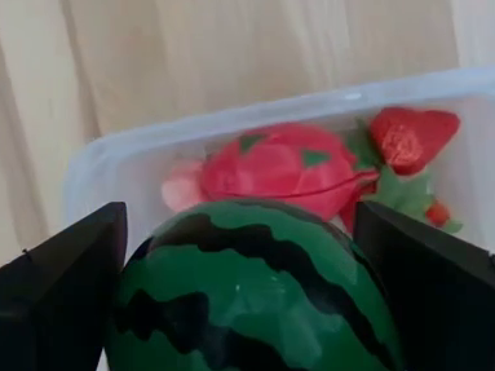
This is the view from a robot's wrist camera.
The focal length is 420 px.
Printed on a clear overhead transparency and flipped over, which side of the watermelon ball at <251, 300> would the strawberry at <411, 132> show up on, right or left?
left
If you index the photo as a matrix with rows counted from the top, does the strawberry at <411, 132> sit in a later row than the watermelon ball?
no
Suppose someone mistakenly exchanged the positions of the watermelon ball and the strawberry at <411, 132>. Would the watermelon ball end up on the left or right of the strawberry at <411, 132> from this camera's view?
right
